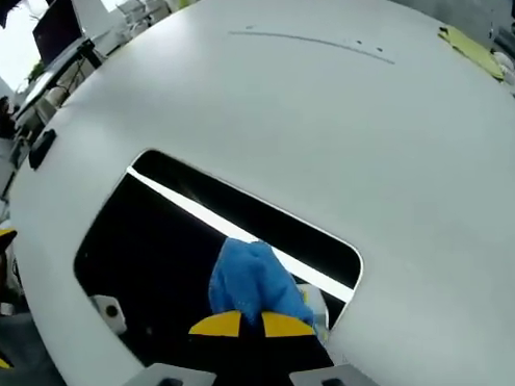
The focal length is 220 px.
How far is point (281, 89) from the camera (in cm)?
20.8
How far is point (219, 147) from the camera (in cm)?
19.4
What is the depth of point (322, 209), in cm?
15.1
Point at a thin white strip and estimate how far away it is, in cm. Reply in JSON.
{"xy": [223, 225], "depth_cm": 15.9}
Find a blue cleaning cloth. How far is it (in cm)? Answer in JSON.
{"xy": [251, 282], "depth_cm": 11.4}
